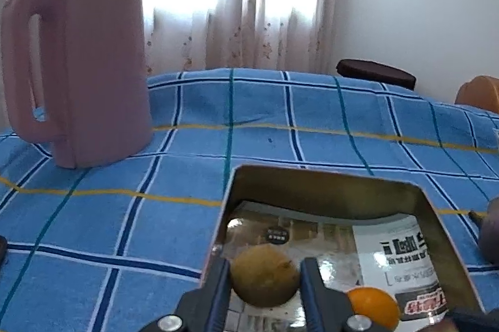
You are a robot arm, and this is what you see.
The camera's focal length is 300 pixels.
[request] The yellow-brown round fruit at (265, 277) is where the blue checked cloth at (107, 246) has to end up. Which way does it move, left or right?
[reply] right
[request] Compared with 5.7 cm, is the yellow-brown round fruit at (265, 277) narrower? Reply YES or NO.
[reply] YES
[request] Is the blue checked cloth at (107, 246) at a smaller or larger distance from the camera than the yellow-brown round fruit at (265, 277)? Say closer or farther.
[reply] farther
